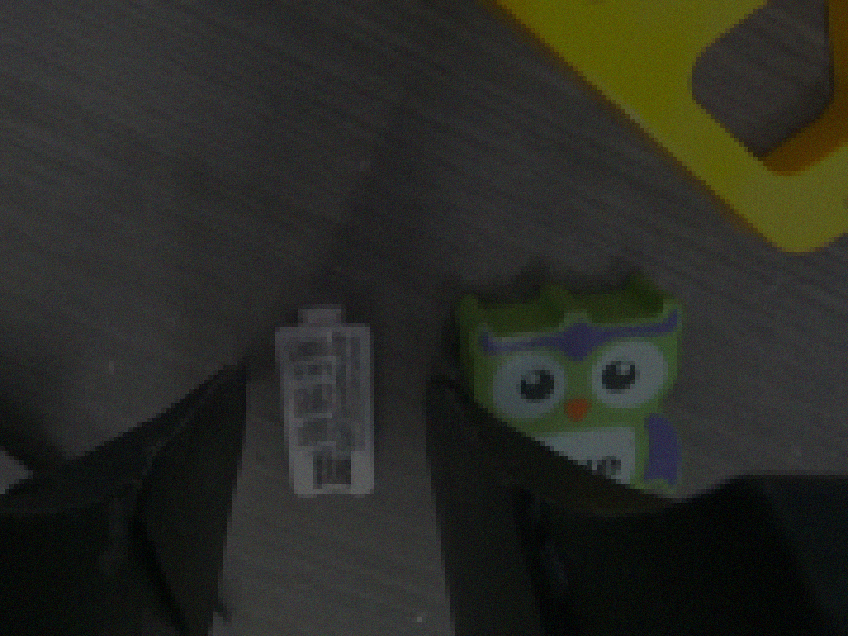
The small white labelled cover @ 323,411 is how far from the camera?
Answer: Approx. 15.4 cm
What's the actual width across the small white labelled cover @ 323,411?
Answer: Approx. 2.4 cm
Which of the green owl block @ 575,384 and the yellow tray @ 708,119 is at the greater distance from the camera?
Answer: The green owl block
